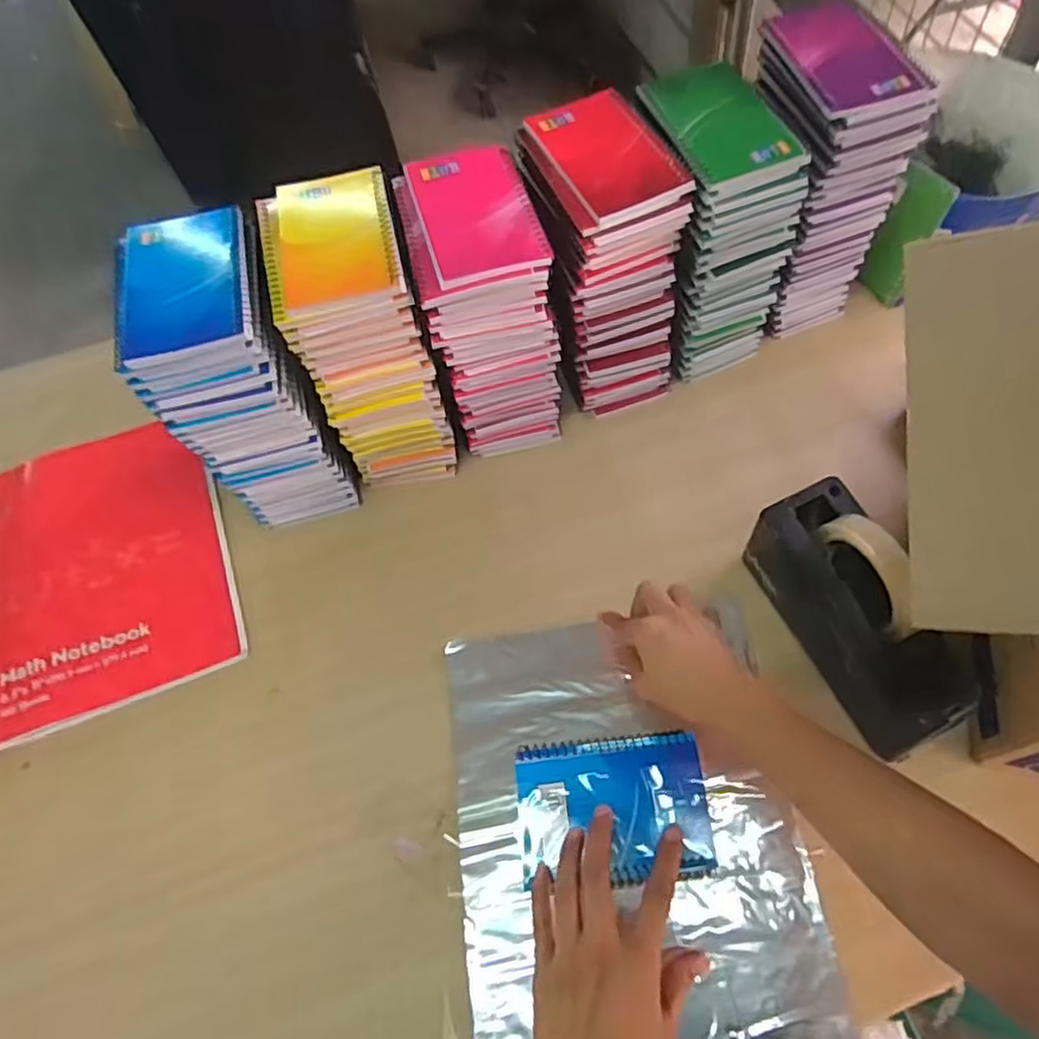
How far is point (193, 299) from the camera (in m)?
0.474
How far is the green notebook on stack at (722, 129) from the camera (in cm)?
53.7
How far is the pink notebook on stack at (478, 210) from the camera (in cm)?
50.2
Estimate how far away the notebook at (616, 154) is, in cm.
52.4
